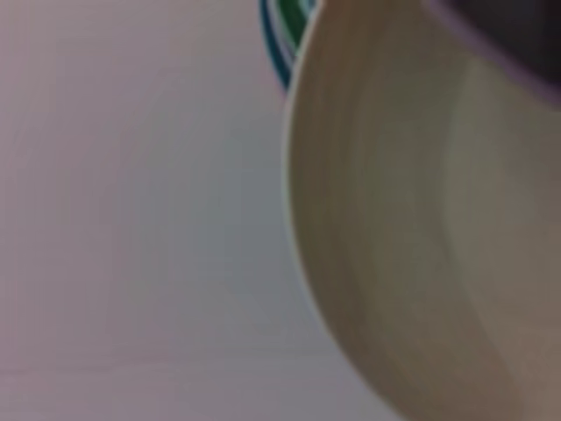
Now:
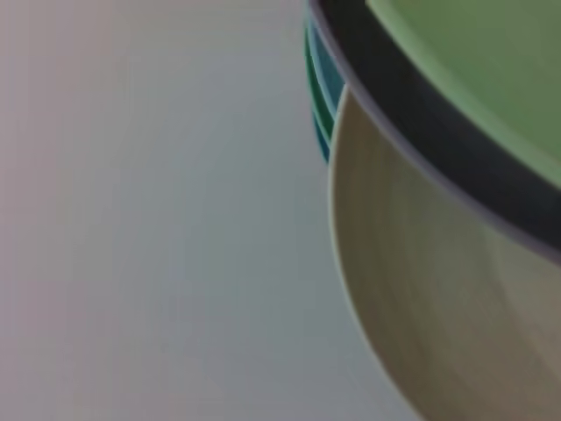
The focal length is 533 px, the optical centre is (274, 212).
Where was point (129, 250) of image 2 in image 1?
[39, 132]
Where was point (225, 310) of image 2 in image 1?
[144, 208]
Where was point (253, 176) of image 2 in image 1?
[187, 66]
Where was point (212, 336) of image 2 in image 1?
[127, 234]
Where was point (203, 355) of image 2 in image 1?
[116, 253]
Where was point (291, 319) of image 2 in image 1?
[214, 223]
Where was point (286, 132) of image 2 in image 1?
[228, 20]
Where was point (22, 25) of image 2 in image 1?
out of view
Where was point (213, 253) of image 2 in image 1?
[135, 145]
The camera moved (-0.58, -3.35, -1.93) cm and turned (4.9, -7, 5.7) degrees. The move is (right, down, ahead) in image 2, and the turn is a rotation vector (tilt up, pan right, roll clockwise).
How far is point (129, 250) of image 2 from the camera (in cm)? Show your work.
In image 1: (39, 132)
Lens distortion: small
Corrected for the turn = (39, 132) rotated by (-4.9, 7, -5.7) degrees = (110, 200)
Disparity in y = 200 - 250 = -50 px
Pixels from centre = 200 - 212 = -12 px
Depth = (focal length × move down - pixels from centre × move ahead) / disparity = (533 × (-3.35) - (-12) × (-1.93)) / (-50) = (-1785.55 - 23.16) / (-50) = -1808.71 / (-50) = 36.2 cm
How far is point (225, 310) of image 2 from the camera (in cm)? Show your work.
In image 1: (144, 208)
Lens distortion: small
Corrected for the turn = (144, 208) rotated by (-4.9, 7, -5.7) degrees = (213, 263)
Disparity in y = 263 - 310 = -47 px
Pixels from centre = 263 - 212 = 51 px
Depth = (focal length × move down - pixels from centre × move ahead) / disparity = (533 × (-3.35) - 51 × (-1.93)) / (-47) = (-1785.55 - (-98.43)) / (-47) = -1687.12 / (-47) = 35.9 cm
